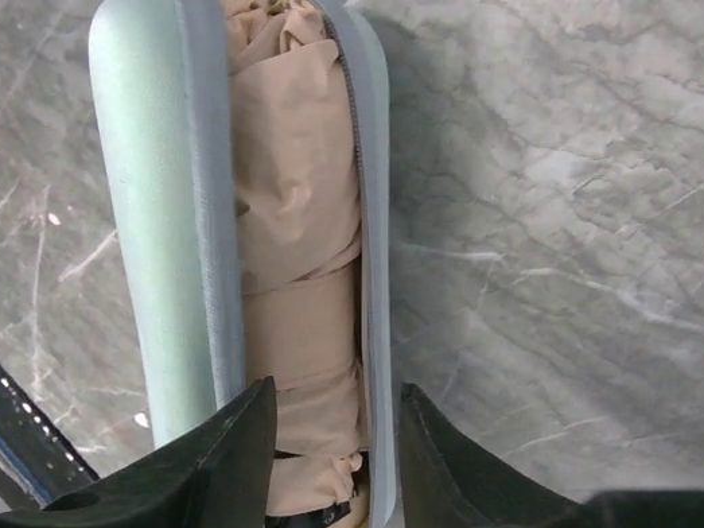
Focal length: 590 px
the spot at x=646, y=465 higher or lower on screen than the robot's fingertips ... Lower.
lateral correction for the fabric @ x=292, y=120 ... 9mm to the left.
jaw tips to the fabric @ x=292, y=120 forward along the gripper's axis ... 41mm.
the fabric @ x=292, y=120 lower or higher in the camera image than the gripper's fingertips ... Higher.
